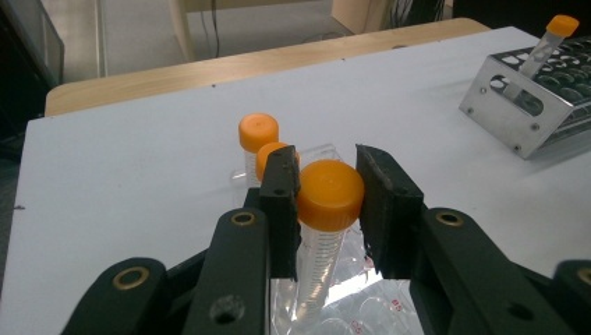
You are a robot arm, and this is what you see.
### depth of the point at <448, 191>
0.294 meters

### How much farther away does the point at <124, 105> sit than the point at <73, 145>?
0.048 meters

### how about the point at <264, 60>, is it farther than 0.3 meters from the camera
yes

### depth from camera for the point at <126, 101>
0.354 meters

